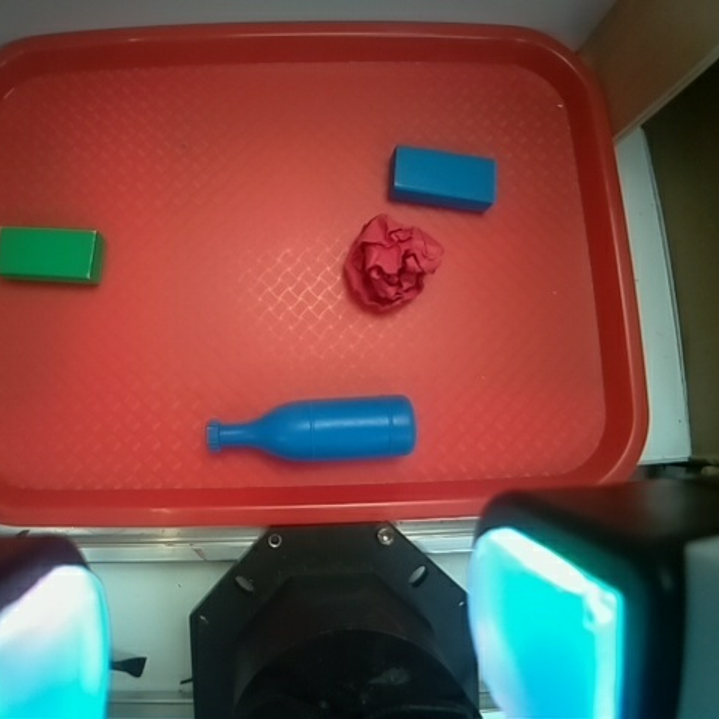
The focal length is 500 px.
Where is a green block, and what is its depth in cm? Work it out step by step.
Pixel: (50, 252)
Opposite edges: (47, 282), (51, 228)
Size in pixels = sqrt((51 - 47)**2 + (282 - 228)**2) = 54 px
Real size ~ 3.1 cm
Depth = focal length * real size / size in pixels = 500 * 3.1 / 54 = 28.7 cm
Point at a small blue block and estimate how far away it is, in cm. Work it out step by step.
Pixel: (442, 179)
Opposite edges: (393, 171), (497, 187)
Size in pixels = sqrt((497 - 393)**2 + (187 - 171)**2) = 105 px
Real size ~ 6.3 cm
Depth = focal length * real size / size in pixels = 500 * 6.3 / 105 = 30.0 cm
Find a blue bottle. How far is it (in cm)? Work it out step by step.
Pixel: (319, 429)
Opposite edges: (207, 437), (414, 425)
Size in pixels = sqrt((414 - 207)**2 + (437 - 425)**2) = 207 px
Real size ~ 11.1 cm
Depth = focal length * real size / size in pixels = 500 * 11.1 / 207 = 26.8 cm
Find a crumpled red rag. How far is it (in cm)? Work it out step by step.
Pixel: (394, 262)
Opposite edges: (361, 305), (414, 226)
Size in pixels = sqrt((414 - 361)**2 + (305 - 226)**2) = 95 px
Real size ~ 5.2 cm
Depth = focal length * real size / size in pixels = 500 * 5.2 / 95 = 27.4 cm
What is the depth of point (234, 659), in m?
0.245
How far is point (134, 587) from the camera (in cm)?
27.9
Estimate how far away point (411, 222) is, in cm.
29.4
